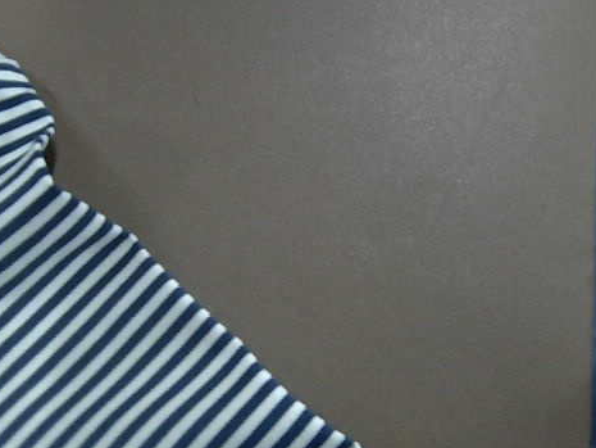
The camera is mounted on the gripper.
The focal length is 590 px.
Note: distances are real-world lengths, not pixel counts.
> So how far is the point at (244,347) from the point at (438,171)? No need to be exact.
0.08 metres.
> Estimate depth: the point at (92,197). No need to be exact.
0.18 metres.
> Estimate, in the real 3D scene, the distance from the point at (42,63) to the point at (92,197). No need to be exact.
0.05 metres.
> More than 0.35 metres between the camera and the point at (159,324)? Yes or no?
No.
> How far are the point at (159,324) and the point at (339,171) from each other? No need to be exact.
0.07 metres.
> Please tell me the depth of the point at (438,171) as seen from the camera. No need to be exact.
0.18 metres.
> Camera distance of the point at (42,63)? No need to be exact.
0.19 metres.
